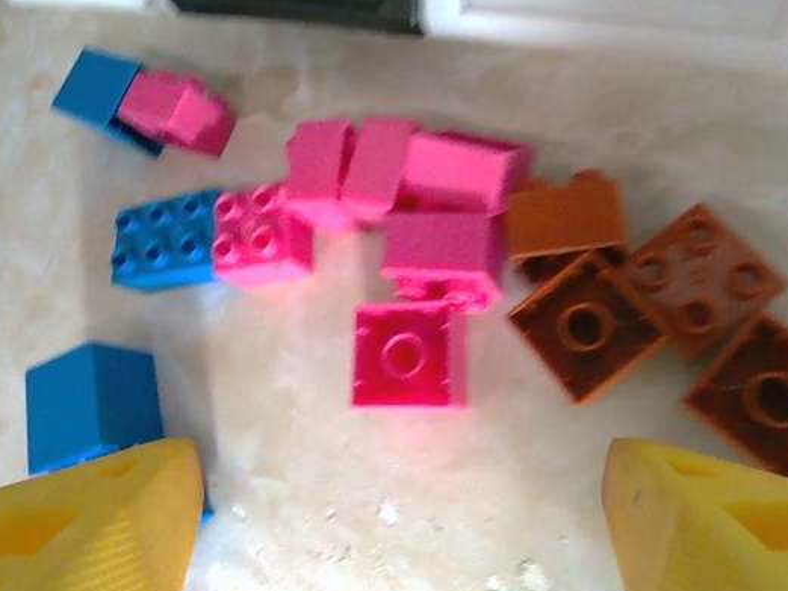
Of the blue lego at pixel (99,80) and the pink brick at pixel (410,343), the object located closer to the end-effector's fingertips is the pink brick.
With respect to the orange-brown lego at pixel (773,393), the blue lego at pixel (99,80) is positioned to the left in the frame.
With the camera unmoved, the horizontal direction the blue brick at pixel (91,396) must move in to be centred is right.
